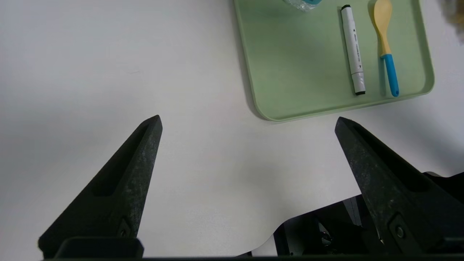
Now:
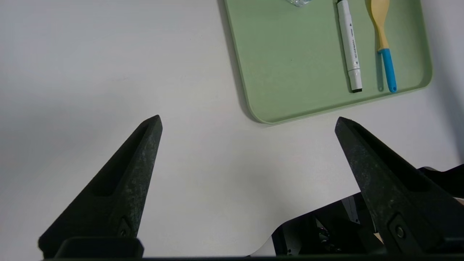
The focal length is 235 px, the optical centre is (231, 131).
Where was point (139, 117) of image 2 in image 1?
[149, 110]
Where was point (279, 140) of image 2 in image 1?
[283, 138]
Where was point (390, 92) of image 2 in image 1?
[393, 96]
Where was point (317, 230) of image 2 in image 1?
[320, 234]
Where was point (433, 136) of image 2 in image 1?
[436, 142]
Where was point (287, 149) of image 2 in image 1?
[291, 147]
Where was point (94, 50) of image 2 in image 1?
[109, 44]
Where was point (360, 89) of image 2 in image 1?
[363, 91]
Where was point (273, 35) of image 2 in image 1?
[279, 37]
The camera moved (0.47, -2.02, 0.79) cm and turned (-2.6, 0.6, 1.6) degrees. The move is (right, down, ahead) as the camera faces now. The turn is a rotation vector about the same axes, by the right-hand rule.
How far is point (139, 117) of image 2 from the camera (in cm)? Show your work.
In image 1: (149, 110)
Lens distortion: small
With the camera's turn undone = (149, 110) rotated by (2.6, -0.6, -1.6) degrees = (145, 101)
Parallax in y = 101 - 117 = -16 px
Pixels from centre = 101 - 131 = -30 px
Depth = (focal length * move down - pixels from centre * move ahead) / parallax = (235 * (-2.02) - (-30) * 0.79) / (-16) = (-474.7 - (-23.7)) / (-16) = -451 / (-16) = 28.2 cm
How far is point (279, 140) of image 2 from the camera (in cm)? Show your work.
In image 1: (283, 138)
Lens distortion: small
With the camera's turn undone = (283, 138) rotated by (2.6, -0.6, -1.6) degrees = (280, 126)
Parallax in y = 126 - 140 = -14 px
Pixels from centre = 126 - 131 = -5 px
Depth = (focal length * move down - pixels from centre * move ahead) / parallax = (235 * (-2.02) - (-5) * 0.79) / (-14) = (-474.7 - (-3.95)) / (-14) = -470.75 / (-14) = 33.6 cm
